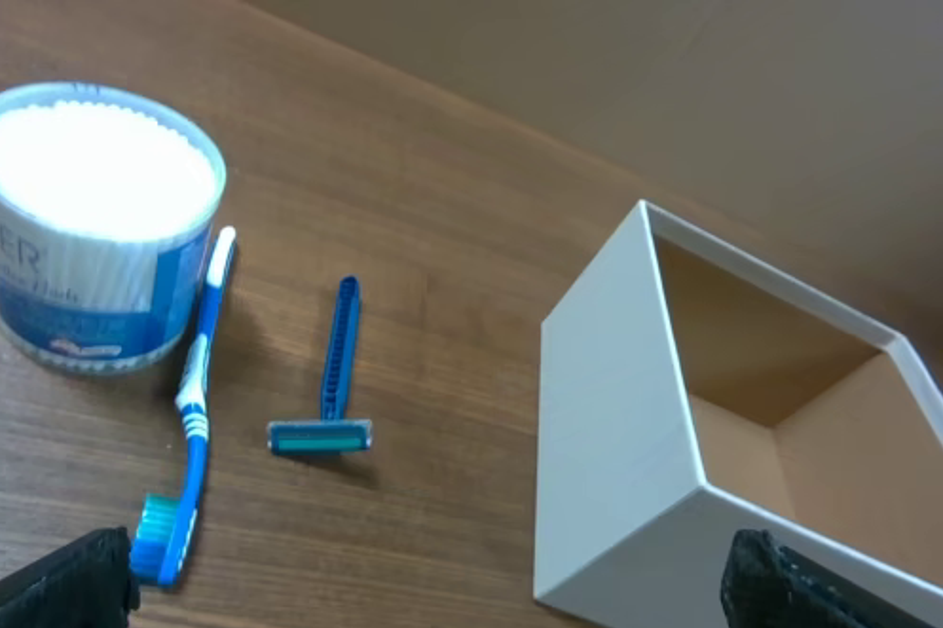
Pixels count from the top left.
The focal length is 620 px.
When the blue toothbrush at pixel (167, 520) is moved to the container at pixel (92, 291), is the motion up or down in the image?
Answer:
up
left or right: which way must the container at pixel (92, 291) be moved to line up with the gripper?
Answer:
right
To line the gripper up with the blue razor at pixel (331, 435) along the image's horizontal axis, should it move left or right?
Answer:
left
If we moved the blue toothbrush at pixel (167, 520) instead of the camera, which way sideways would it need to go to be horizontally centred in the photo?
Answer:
right
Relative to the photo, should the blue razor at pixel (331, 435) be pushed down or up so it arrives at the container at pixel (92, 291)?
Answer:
up
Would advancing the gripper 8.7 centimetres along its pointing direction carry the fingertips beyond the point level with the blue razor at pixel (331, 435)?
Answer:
No.
